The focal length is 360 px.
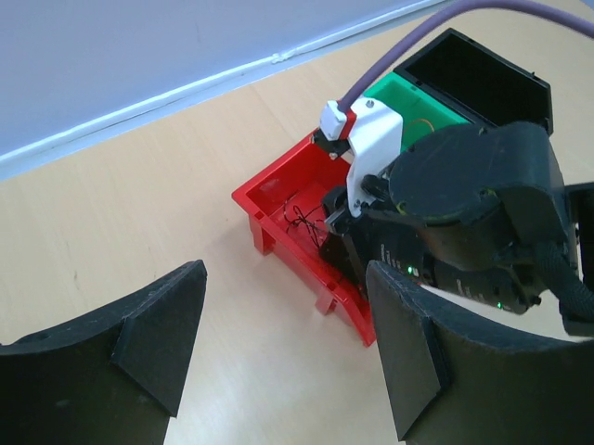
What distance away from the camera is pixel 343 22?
1.826ft

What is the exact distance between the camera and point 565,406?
1.80 inches

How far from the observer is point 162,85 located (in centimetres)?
47.4

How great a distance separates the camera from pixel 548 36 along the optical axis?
579mm

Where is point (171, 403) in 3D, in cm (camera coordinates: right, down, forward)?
(-4.0, 5.5, 11.3)

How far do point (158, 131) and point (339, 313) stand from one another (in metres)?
0.313

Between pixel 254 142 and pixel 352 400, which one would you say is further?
pixel 254 142

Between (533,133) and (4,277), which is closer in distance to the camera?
(533,133)

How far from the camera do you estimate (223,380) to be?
0.328 metres

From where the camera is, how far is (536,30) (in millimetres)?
587

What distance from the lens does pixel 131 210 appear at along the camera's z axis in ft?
1.314

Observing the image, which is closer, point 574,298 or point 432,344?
point 432,344

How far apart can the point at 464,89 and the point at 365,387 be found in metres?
0.399

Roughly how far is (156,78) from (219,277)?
278 mm

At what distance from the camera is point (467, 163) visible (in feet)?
0.531

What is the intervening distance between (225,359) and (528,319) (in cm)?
30.5

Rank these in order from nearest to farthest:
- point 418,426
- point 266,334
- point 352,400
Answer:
1. point 418,426
2. point 352,400
3. point 266,334

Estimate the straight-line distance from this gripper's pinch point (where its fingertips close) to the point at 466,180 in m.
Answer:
0.088

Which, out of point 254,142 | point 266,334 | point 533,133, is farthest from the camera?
point 254,142

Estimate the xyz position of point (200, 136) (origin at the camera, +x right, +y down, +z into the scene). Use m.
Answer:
(-0.124, -0.114, 0.452)

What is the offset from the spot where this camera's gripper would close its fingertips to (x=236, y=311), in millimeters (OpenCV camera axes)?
(-57, 66, 207)

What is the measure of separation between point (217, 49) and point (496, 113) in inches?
14.83

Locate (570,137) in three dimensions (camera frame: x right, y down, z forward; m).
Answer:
(0.363, -0.121, 0.481)

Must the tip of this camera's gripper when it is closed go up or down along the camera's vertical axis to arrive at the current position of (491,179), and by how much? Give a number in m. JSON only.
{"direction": "up", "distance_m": 0.037}

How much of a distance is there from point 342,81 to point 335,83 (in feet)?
0.038

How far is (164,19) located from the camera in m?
0.409

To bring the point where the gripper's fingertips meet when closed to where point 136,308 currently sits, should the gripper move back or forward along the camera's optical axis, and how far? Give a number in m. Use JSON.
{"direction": "back", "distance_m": 0.056}
